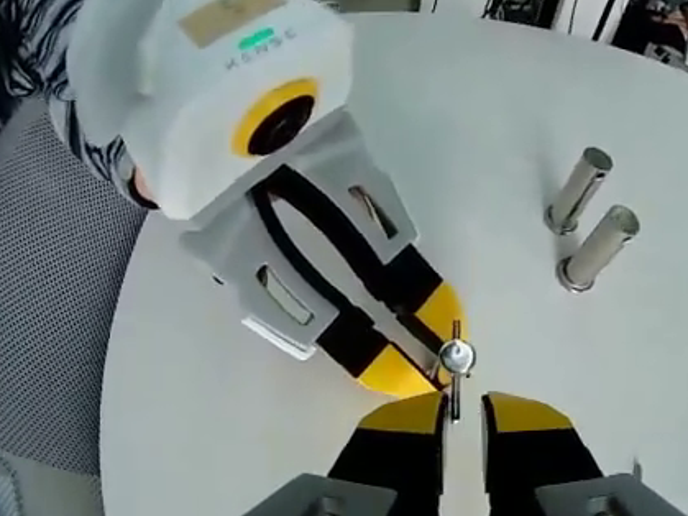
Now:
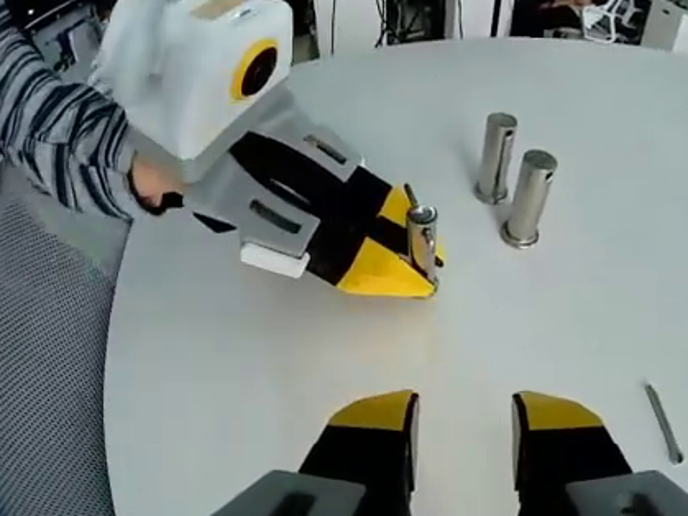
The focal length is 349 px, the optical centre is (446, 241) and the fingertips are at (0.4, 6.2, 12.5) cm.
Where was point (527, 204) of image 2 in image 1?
[594, 254]
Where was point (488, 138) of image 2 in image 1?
[577, 171]
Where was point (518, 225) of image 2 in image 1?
[577, 270]
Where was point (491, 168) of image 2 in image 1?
[570, 199]
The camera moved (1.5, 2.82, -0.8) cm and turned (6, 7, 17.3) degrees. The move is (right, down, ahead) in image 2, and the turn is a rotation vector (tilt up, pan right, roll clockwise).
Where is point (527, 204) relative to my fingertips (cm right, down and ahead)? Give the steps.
Match in image 1: (594, 254)
Lens distortion: small
Corrected for the turn = (594, 254) rotated by (-6, -7, -17.3) degrees = (550, 252)
Shift in y = 252 − 204 = 48 px
Pixels from centre = 252 − 241 = 11 px
Depth = (focal length × move down − pixels from centre × move ahead) / shift = (349 × 2.82 − 11 × (-0.8)) / 48 = (984.18 − (-8.8)) / 48 = 992.98 / 48 = 20.7 cm
Right of the camera = (x − centre x) × depth / focal length = (527 − 446) × 20.7 / 349 = 4.8 cm
Down from the camera = (y − centre y) × depth / focal length = (204 − 241) × 20.7 / 349 = -2.2 cm
From the fingertips = (right, down, depth) − fingertips = (4.8, -2.2, 20.7) − (0.4, 6.2, 12.5) = (4.4, -8.4, 8.2) cm
Would closing now pinch that exact spot? no
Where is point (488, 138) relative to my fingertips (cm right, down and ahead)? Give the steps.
Match in image 1: (577, 171)
Lens distortion: small
Corrected for the turn = (577, 171) rotated by (-6, -7, -17.3) degrees = (509, 182)
Shift in y = 182 − 138 = 44 px
Pixels from centre = 182 − 241 = -59 px
Depth = (focal length × move down − pixels from centre × move ahead) / shift = (349 × 2.82 − (-59) × (-0.8)) / 44 = (984.18 − 47.2) / 44 = 936.98 / 44 = 21.3 cm
Right of the camera ≈ 2.7 cm
Down from the camera ≈ -6.5 cm
From the fingertips = (right, down, depth) − fingertips = (2.7, -6.5, 21.3) − (0.4, 6.2, 12.5) = (2.3, -12.7, 8.8) cm
Would closing now pinch that exact spot? no
